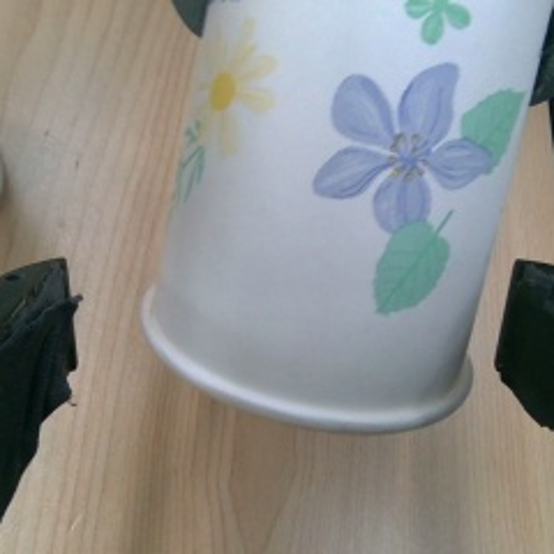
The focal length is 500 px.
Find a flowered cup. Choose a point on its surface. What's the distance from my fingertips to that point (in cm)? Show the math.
Where the fingertips would meet: pixel (280, 305), depth ≈ 11.2 cm
Flowered cup: pixel (358, 98), depth ≈ 6.6 cm
Forward = object depth - fingertip depth = 6.6 - 11.2 = -4.6 cm
Right of the fingertips ≈ 0.6 cm
Down from the fingertips ≈ -3.0 cm
Total distance = √(forward² + right² + down²) = √((-4.6)² + 0.6² + (-3.0)²) = 5.5 cm
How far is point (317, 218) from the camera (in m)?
0.071
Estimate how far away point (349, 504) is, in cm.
16.9
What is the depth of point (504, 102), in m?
0.070
